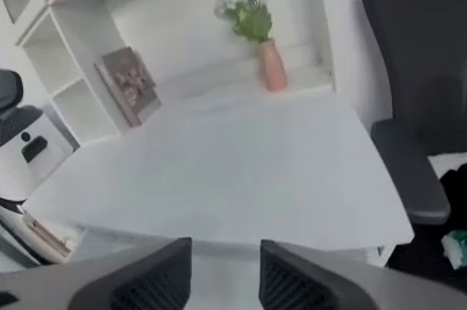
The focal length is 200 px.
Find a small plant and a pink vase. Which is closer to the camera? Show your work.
Small plant: pixel (243, 7), depth ≈ 43.2 cm
Pink vase: pixel (272, 64), depth ≈ 51.1 cm
Comparison: 43.2 < 51.1
Answer: small plant
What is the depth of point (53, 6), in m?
0.46
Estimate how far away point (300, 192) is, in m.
0.27
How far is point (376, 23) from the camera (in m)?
0.45
